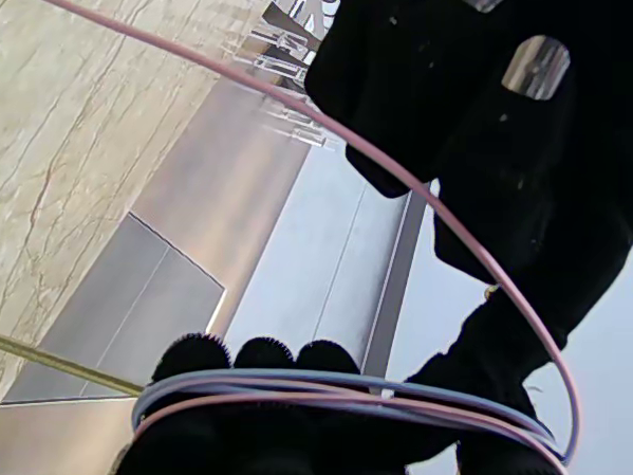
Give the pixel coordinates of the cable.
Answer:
[343,390]

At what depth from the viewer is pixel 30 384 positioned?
514mm

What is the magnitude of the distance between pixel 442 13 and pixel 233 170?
0.613 m

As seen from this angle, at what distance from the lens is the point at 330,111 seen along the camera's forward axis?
14.0 cm

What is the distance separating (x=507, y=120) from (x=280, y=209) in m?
0.605

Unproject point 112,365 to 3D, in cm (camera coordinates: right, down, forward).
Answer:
(-18.0, 11.4, 54.5)

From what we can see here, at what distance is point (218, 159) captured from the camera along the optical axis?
0.714 m

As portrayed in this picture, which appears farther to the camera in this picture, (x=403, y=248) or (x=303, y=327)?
(x=403, y=248)

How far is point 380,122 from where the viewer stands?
4.92 inches

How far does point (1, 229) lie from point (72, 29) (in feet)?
0.405

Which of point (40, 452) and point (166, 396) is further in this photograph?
point (40, 452)

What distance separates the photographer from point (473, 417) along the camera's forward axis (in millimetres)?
105

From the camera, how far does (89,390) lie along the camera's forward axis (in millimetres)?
530

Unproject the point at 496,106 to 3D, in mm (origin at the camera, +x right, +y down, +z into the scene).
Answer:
(35, -26, 109)

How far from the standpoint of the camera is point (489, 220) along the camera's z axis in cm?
11.4

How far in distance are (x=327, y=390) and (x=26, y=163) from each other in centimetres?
30.0

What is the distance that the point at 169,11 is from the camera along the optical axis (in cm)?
46.2

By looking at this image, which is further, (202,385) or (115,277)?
(115,277)
